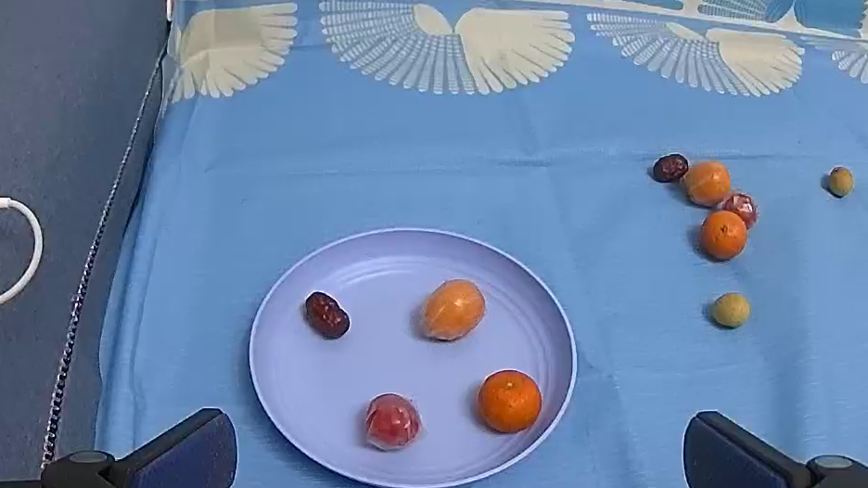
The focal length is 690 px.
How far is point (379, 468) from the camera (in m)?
0.37
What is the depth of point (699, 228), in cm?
53.9
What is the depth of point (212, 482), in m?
0.12
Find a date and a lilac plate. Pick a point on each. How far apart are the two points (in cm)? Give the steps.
Date: pixel (328, 316), depth ≈ 42.5 cm
Lilac plate: pixel (290, 374), depth ≈ 40.5 cm
Gap across the image ≈ 3.9 cm
Depth gap = 42.5 - 40.5 = 2.0 cm
Distance = √(gap across the image² + depth gap²) = √(3.9² + 2.0²) = 4.4 cm
